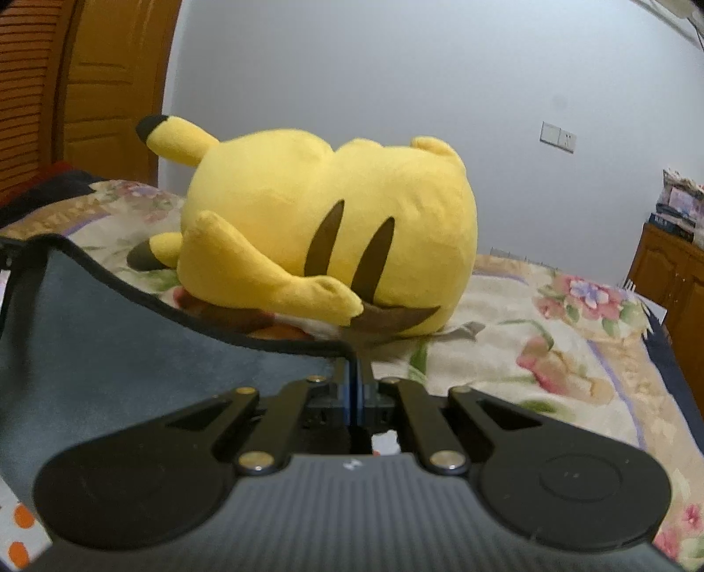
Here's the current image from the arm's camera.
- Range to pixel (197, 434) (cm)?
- The depth is 6.1 centimeters.
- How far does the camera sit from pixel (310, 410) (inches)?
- Estimated at 3.6 inches.
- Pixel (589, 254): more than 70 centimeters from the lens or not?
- yep
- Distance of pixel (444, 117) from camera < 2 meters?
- yep
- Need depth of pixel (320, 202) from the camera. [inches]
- 13.8 inches or so.
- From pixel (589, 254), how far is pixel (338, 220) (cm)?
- Estimated: 145.1 centimeters.
